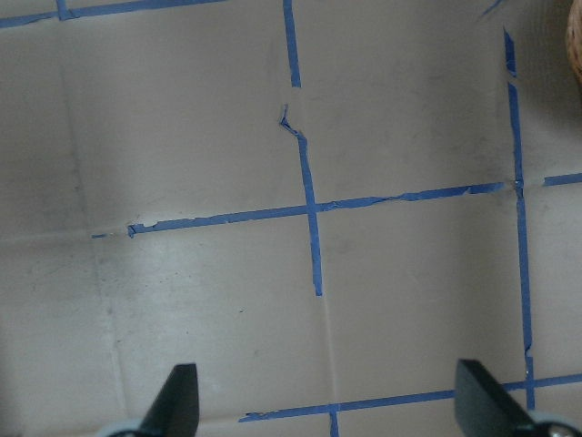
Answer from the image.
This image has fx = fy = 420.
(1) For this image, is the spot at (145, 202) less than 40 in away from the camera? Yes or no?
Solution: yes
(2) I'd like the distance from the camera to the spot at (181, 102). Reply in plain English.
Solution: The spot at (181, 102) sits 459 mm from the camera.
